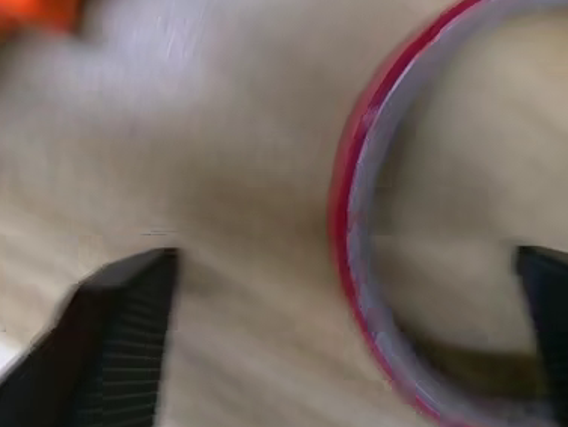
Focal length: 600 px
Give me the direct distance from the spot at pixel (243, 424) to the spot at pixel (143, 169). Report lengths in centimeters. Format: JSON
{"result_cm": 5.4}
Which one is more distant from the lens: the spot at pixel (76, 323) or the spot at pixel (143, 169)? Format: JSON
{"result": "spot at pixel (143, 169)"}
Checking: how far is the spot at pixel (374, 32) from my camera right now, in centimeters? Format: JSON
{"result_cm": 9.9}
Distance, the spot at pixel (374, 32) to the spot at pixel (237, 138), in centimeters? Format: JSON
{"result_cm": 2.9}
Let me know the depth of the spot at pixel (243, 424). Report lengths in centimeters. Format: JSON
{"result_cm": 11.7}
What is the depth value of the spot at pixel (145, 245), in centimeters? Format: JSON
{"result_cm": 10.6}
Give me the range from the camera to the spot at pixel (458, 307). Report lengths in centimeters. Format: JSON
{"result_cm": 11.2}
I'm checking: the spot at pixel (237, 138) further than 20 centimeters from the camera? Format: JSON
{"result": false}
